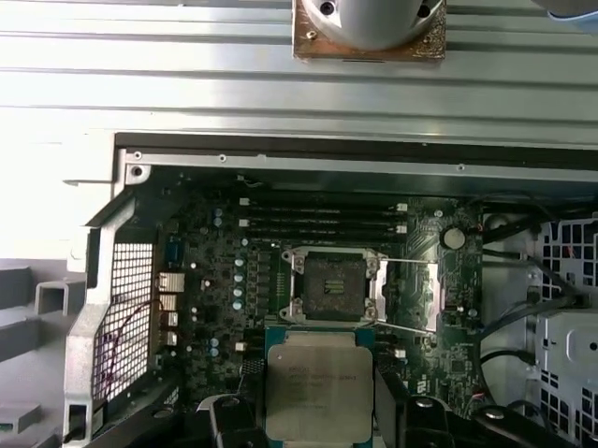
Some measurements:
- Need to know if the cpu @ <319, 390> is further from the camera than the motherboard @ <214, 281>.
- no
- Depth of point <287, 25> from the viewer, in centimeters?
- About 39.6 centimeters.
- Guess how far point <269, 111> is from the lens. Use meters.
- 0.391 meters from the camera.
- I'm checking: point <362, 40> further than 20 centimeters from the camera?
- yes
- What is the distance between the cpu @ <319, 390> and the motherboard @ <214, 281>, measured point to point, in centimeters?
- Roughly 22.8 centimeters.
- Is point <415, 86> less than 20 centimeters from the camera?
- no
